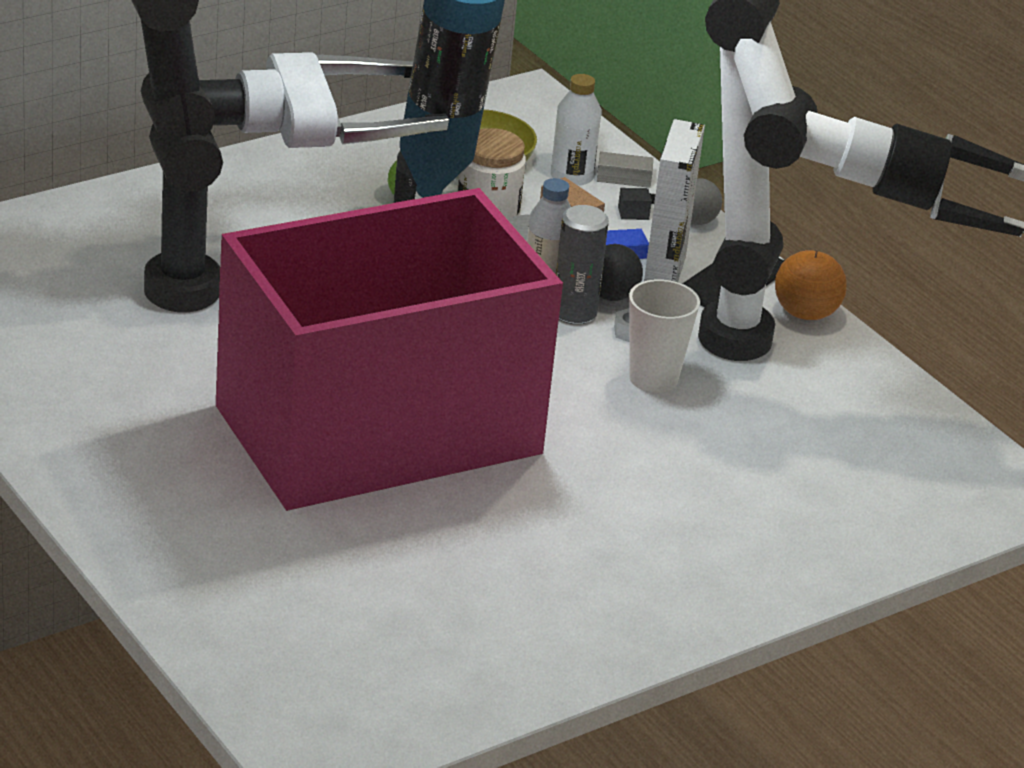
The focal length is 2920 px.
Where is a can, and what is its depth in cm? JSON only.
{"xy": [581, 262], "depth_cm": 330.9}
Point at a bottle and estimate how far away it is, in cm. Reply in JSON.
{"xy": [577, 132], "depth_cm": 357.6}
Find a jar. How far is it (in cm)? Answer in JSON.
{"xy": [497, 170], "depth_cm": 347.1}
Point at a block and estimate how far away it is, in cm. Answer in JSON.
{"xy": [625, 169], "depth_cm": 361.9}
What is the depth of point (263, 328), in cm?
298.2
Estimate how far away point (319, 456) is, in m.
3.004
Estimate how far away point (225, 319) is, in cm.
308.4
